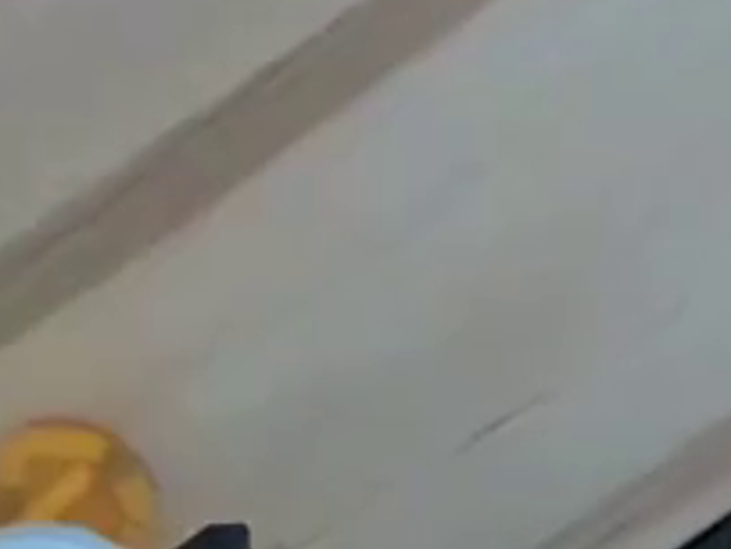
- How far apart, point to point, are the spot at (195, 87) and the spot at (16, 235), in inches? Answer in a sentence.
- The direct distance between the spot at (195, 87) and the spot at (16, 235) works out to 1.7 inches.
- Tell me how far into the scene the spot at (16, 235) sits, measured from the camera. Report lengths in inches. Answer in a sentence.
- Measured from the camera, the spot at (16, 235) is 8.8 inches away.
- Check whether the distance from the camera to the spot at (195, 87) exceeds 5 inches. Reply YES or NO.
- YES
- Tell me how far it is between the spot at (589, 242) and the spot at (317, 331). Report lengths in inches. Answer in a sentence.
- The 3D distance between the spot at (589, 242) and the spot at (317, 331) comes to 2.4 inches.
- What is the depth value of the spot at (589, 242), in inches? Answer in a sentence.
- The estimated depth of the spot at (589, 242) from the camera is 9.6 inches.
- How far is the spot at (625, 217) located from the spot at (546, 260), in inches? Answer in a sentence.
- The estimated distance from the spot at (546, 260) to the spot at (625, 217) is 0.7 inches.
